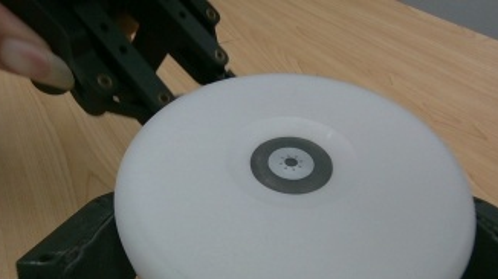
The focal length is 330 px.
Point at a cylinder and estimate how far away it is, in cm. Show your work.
Position in the image: (289, 229)
Opposite edges: (116, 220), (474, 220)
Size in pixels = 474 - 116 = 358 px
True size ≈ 7.0 cm
Distance from the camera = focal length · true size / size in pixels = 330 · 7.0 / 358 = 6.5 cm
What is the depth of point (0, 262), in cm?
19.1
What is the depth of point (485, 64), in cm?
35.6
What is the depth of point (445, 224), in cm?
6.3
